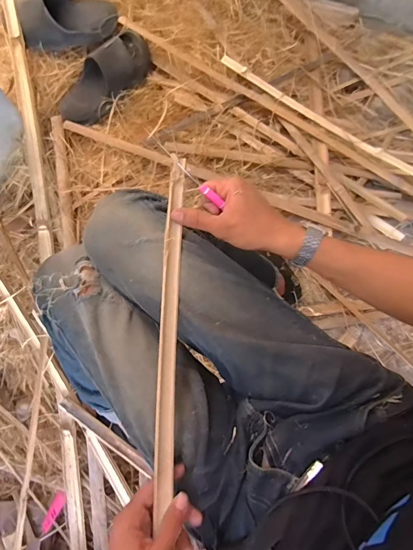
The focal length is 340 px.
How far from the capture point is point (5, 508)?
0.770 m

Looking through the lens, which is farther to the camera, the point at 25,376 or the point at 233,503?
the point at 25,376

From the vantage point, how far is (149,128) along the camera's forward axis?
2.951 ft

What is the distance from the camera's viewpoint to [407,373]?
81.6 centimetres

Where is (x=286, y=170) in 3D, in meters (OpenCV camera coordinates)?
(0.203, -0.266, 0.873)

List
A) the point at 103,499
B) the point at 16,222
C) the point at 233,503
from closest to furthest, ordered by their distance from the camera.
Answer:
1. the point at 233,503
2. the point at 103,499
3. the point at 16,222

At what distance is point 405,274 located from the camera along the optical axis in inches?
15.37

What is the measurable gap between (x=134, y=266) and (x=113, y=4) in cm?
81.2

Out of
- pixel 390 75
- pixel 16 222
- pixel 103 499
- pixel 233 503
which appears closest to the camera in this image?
pixel 233 503

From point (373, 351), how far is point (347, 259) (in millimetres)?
520

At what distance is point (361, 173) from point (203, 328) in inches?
26.58

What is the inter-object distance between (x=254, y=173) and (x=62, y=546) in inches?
38.63

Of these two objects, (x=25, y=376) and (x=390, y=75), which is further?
(x=390, y=75)

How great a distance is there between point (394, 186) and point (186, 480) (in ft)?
2.637

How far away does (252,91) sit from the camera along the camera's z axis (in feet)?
2.826

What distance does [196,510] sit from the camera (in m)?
0.408

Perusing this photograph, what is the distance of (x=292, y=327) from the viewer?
1.451ft

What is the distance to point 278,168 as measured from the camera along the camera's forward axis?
0.866 m

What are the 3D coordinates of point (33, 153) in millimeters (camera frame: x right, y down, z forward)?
(-411, -289, 818)

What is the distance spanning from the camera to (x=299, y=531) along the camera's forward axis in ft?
1.186

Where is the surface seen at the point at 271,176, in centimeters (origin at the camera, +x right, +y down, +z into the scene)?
(16.6, -25.1, 87.7)

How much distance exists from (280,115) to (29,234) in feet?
2.228

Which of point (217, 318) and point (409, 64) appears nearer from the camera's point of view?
point (217, 318)
